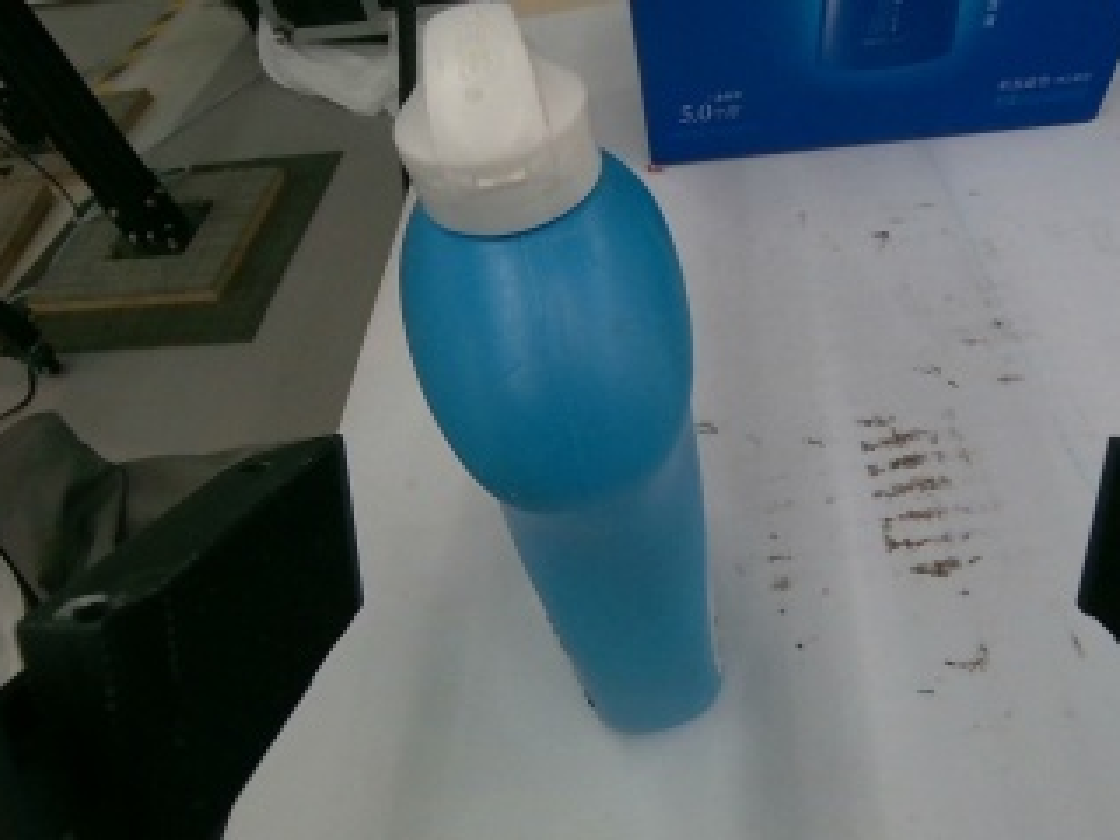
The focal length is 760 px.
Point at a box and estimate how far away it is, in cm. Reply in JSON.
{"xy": [876, 54], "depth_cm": 38.4}
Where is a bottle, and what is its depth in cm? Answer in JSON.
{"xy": [582, 404], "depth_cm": 12.8}
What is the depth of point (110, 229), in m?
1.590
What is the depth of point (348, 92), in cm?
183.1
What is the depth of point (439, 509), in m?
0.307
